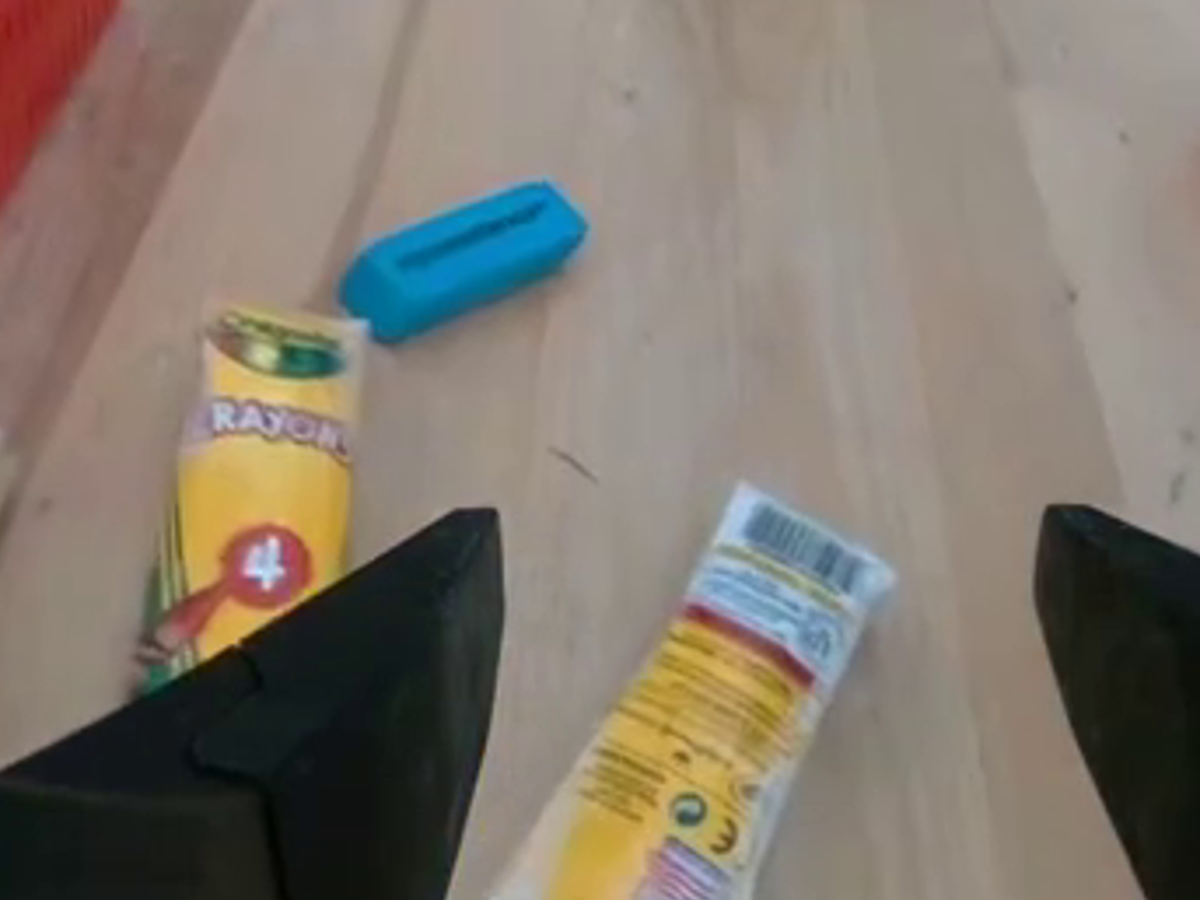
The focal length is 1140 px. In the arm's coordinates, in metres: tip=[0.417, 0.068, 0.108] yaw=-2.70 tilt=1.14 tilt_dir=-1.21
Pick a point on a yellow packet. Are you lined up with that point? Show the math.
Yellow packet: pixel (708, 719)
Going straight down, the gripper lands at: (631, 886)
Error right in the picture: about 0.011 m
Error up in the picture: about 0.027 m
Picture right, in the arm's axes = (cos(yaw), sin(yaw)) = (cos(-2.70), sin(-2.70)) = (-0.904, -0.427)
Picture up, in the arm's axes = (-sin(yaw), cos(yaw)) = (0.427, -0.904)
Move = error right * picture right + error up * picture up = 0.011 * (-0.904, -0.427) + 0.027 * (0.427, -0.904) = (0.002, -0.029) m
New position = tip + move = (0.417, 0.068) + (0.002, -0.029) = (0.419, 0.039) m
Length of the move = sqrt(0.002^2 + (-0.029)^2) = 0.029 m
Lined up (within 0.02 m)? 0.029 >= 0.02, so no
